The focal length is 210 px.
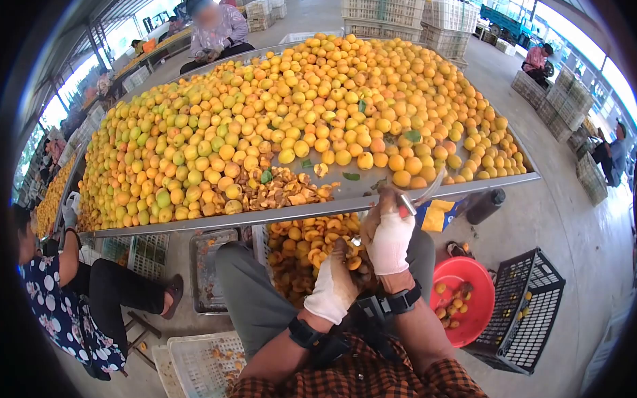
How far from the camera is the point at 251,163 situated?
21.57 inches

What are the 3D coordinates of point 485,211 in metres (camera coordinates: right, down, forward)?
(0.777, 0.058, 0.750)

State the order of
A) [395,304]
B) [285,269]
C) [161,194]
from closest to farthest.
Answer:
[395,304] → [161,194] → [285,269]

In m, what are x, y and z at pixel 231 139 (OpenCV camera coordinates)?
(-0.257, -0.174, 0.560)

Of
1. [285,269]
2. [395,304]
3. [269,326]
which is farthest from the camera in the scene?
[285,269]

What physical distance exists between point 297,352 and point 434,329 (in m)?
0.211

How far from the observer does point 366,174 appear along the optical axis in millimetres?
552

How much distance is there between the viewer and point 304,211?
0.450 metres

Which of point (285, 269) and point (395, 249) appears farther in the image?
point (285, 269)

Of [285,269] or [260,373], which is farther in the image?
[285,269]

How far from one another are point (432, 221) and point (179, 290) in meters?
1.219

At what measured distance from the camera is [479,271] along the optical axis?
0.664m

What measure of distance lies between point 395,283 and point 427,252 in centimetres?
20.0

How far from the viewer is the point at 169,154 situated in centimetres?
50.2

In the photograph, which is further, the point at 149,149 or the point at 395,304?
the point at 149,149

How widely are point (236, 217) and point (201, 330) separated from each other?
73.0cm

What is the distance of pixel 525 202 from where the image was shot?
0.871m

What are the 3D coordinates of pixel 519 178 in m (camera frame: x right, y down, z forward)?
(0.628, -0.065, 0.425)

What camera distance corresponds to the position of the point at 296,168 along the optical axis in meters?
0.607

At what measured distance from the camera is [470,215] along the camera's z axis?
0.828 m

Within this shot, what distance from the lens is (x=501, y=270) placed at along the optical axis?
2.351ft

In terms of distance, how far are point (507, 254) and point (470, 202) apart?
1.389 ft

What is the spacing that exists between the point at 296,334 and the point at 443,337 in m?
0.232
